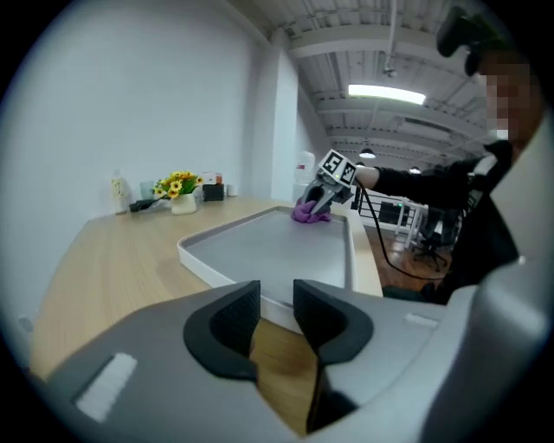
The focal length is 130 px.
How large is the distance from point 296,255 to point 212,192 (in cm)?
68.9

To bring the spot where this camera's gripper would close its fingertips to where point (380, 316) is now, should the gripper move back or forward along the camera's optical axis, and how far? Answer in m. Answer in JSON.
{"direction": "back", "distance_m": 0.063}

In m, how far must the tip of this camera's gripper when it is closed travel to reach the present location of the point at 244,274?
0.069

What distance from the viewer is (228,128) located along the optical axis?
37.19 inches

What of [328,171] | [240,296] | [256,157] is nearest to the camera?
[240,296]

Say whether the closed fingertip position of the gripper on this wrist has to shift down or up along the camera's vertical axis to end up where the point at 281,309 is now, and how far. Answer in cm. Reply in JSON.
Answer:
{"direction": "down", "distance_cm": 2.2}

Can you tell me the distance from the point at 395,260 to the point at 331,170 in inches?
80.85

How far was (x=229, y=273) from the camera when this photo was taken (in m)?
0.155

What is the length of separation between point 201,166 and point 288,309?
1035 mm

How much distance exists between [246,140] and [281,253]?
1.270m

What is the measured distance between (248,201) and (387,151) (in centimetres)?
576.9

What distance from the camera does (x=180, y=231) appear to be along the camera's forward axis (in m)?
0.295

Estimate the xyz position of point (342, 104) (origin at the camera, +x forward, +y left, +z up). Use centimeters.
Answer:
(240.4, -162.6, 284.4)

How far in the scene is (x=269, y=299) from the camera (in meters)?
0.101

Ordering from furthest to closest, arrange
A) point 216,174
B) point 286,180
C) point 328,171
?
1. point 286,180
2. point 216,174
3. point 328,171

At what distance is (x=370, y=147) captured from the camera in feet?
13.081

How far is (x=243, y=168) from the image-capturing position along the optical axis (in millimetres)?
1193

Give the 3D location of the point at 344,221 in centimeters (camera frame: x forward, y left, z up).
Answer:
(39.2, -21.6, -0.7)

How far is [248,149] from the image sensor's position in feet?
3.905

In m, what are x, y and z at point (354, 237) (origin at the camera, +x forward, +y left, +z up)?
(0.312, -0.204, -0.049)

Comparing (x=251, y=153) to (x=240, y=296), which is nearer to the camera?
(x=240, y=296)

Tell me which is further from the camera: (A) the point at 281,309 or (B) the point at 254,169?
(B) the point at 254,169

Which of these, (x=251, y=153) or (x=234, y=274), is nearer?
(x=234, y=274)

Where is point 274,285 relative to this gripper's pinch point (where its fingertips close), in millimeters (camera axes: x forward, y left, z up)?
(32, 10, -24)

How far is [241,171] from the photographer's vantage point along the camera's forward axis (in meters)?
1.185

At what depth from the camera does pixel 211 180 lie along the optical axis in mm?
699

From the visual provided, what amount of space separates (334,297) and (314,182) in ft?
1.195
